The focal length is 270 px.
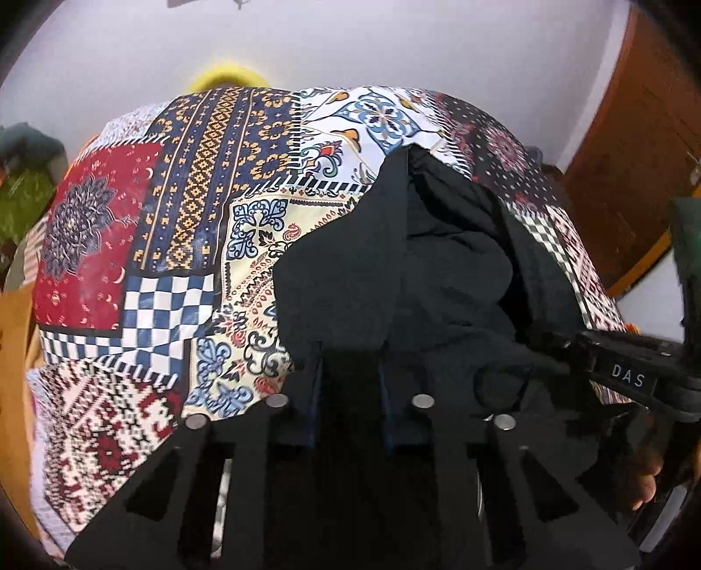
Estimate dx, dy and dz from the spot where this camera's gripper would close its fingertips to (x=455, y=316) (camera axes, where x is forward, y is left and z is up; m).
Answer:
(0.015, -0.060, 0.015)

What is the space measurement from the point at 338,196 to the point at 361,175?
36 mm

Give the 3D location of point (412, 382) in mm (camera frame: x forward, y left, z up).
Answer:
(90, -21, -36)

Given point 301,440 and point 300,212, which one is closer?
point 301,440

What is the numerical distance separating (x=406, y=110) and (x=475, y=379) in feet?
1.034

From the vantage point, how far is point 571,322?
0.463 feet

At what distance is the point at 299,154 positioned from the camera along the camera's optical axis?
23.5cm

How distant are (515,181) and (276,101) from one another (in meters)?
0.349

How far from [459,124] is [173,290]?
1.296ft

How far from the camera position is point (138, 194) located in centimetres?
18.5

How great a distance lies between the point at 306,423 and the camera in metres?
0.071

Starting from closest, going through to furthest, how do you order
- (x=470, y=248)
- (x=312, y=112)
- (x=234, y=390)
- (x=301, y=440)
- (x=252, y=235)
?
(x=301, y=440) → (x=234, y=390) → (x=470, y=248) → (x=252, y=235) → (x=312, y=112)

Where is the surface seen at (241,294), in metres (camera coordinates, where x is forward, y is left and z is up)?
(0.177, 0.077, -0.009)

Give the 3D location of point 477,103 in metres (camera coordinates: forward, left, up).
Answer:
(0.983, -0.606, 0.864)

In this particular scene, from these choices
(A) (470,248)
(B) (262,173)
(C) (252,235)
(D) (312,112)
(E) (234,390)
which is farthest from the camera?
(D) (312,112)

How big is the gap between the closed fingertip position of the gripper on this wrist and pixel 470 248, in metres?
0.103

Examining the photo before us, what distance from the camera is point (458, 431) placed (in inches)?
2.50

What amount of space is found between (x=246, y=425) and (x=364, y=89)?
0.369 metres

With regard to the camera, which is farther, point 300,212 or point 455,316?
point 300,212

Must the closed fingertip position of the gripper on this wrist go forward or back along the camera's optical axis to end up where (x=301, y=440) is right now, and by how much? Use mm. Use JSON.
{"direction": "back", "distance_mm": 66}

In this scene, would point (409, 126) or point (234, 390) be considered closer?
point (234, 390)

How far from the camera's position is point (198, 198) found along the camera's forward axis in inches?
8.31

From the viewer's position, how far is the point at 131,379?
136mm

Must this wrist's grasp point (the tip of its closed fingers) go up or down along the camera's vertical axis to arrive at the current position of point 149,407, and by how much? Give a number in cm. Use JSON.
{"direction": "down", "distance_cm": 5.3}

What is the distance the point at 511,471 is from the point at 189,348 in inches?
7.14

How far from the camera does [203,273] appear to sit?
18.4 cm

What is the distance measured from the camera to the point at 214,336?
0.504 ft
